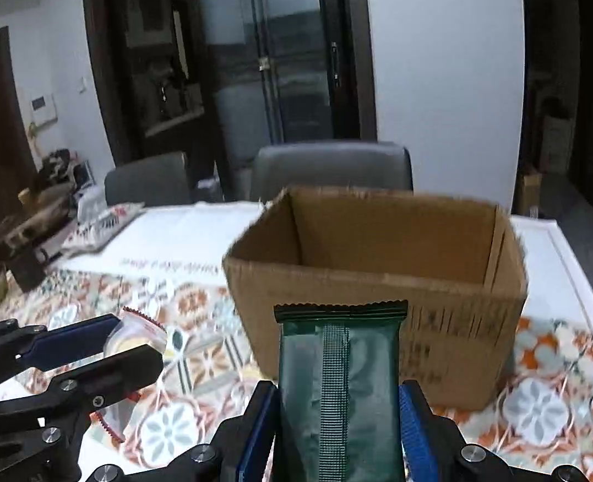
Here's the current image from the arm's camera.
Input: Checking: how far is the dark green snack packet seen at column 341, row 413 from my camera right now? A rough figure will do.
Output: 10 cm
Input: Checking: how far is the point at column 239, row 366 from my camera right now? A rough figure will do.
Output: 36 cm
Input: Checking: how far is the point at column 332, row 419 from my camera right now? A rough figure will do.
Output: 10 cm
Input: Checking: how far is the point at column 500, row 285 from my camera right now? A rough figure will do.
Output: 27 cm
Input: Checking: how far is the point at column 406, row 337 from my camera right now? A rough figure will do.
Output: 23 cm
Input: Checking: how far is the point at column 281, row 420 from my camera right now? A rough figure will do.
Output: 10 cm
